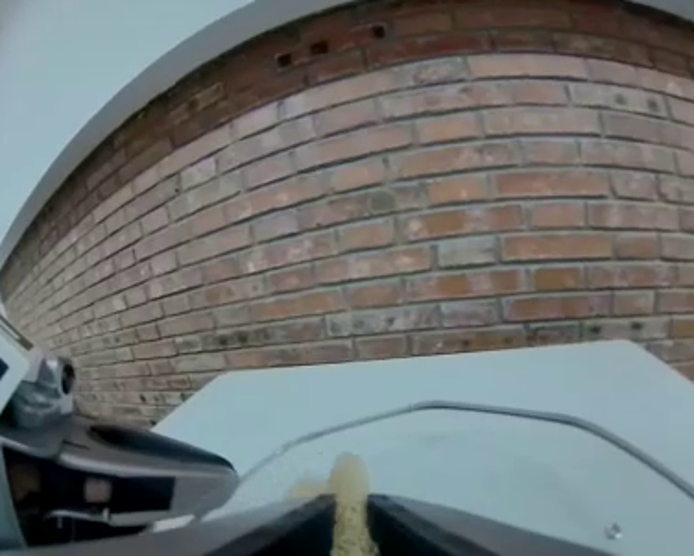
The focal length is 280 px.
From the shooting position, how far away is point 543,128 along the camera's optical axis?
0.446 meters

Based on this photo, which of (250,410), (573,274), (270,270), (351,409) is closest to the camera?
(351,409)

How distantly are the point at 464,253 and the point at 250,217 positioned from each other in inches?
17.63

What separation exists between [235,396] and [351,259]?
341 mm

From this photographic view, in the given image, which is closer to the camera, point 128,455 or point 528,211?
point 128,455

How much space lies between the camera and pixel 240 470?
0.846 ft

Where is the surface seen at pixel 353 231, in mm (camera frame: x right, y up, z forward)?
(12, 91, 561)

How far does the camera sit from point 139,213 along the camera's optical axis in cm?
69.6

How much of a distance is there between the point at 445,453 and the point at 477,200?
0.436 metres

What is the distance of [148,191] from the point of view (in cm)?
67.7

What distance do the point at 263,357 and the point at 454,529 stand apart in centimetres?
66.0

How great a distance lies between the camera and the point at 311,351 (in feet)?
2.038

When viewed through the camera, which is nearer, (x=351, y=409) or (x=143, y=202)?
(x=351, y=409)

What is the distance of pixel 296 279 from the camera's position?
0.605 m

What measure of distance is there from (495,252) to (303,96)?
18.91 inches

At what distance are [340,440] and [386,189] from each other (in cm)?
44.1

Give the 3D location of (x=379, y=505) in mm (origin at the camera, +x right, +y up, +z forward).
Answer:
(12, -81, 78)

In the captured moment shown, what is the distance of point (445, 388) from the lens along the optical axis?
348 millimetres

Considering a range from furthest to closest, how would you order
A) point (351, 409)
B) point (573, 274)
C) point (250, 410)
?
point (573, 274)
point (250, 410)
point (351, 409)

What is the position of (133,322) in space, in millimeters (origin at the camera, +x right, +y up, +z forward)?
(-679, -105, 767)

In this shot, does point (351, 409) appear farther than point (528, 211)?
No

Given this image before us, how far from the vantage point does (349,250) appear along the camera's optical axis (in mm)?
568

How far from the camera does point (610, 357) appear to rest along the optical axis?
32.0 cm
